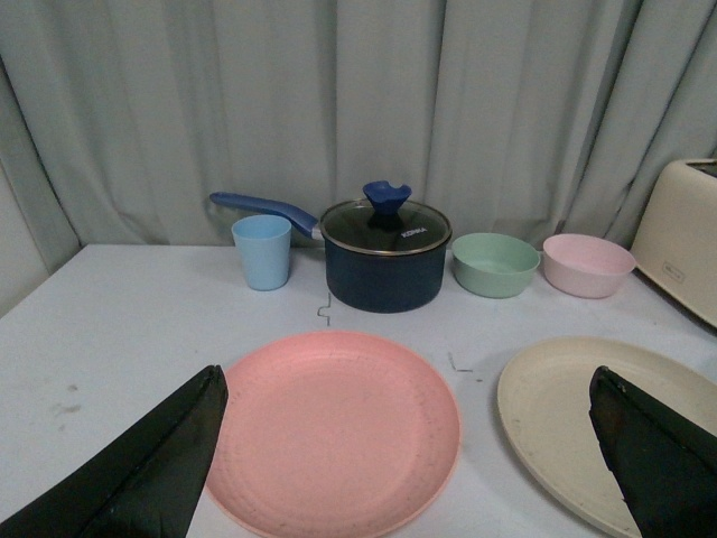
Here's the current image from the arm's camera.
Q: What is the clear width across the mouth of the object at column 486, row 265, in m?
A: 0.106 metres
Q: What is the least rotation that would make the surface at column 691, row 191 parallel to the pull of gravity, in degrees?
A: 6 deg
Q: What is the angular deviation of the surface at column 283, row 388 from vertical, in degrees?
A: 89 deg
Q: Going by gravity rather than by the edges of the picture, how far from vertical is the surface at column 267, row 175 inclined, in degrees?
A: 7 deg
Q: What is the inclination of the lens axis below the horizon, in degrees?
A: 29 deg
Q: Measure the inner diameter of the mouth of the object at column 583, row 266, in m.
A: 0.107 metres
